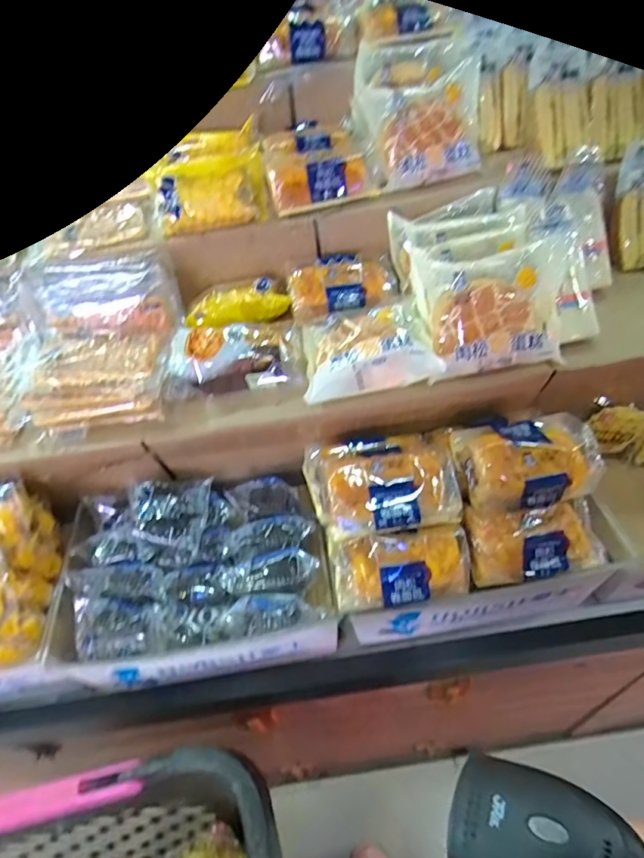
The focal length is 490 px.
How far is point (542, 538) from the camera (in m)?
0.472
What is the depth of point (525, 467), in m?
0.487
